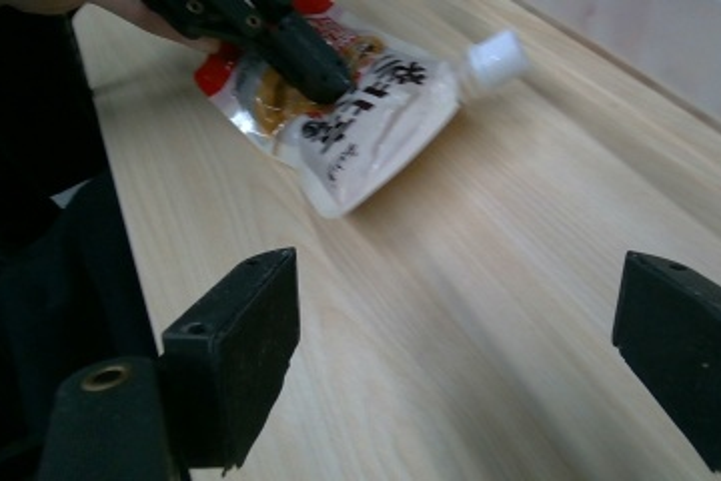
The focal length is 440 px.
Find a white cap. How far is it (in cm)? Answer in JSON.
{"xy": [497, 61], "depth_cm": 16.5}
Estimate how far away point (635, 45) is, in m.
0.153
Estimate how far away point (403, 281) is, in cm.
16.0
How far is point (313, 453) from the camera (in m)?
0.141
